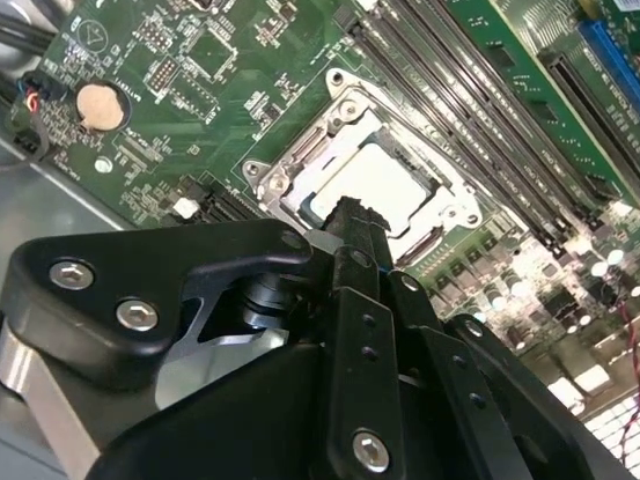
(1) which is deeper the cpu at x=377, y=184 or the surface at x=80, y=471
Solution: the cpu at x=377, y=184
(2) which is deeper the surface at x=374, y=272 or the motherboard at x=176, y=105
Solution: the motherboard at x=176, y=105
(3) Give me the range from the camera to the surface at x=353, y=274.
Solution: 11.4 centimeters
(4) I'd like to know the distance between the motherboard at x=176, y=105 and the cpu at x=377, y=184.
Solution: 9.6 centimeters
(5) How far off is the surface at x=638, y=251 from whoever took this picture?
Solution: 23.3 centimeters
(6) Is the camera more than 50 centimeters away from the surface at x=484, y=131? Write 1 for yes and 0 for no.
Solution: 0
